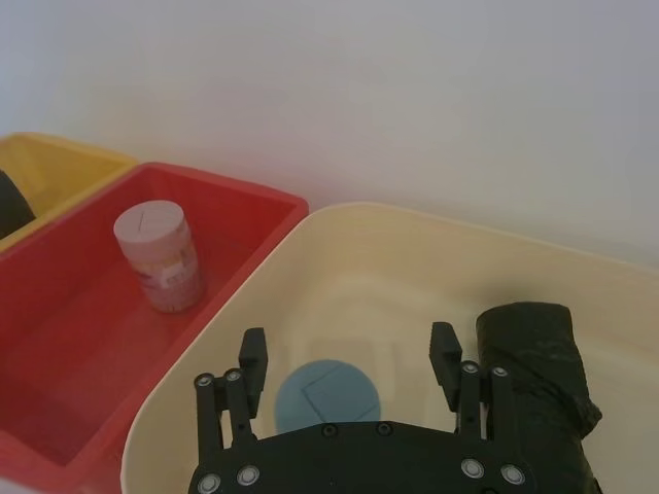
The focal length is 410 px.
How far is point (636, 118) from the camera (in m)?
0.216
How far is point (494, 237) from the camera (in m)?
0.247
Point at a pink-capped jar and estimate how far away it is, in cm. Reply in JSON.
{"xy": [151, 231], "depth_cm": 27.4}
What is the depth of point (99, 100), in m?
0.420
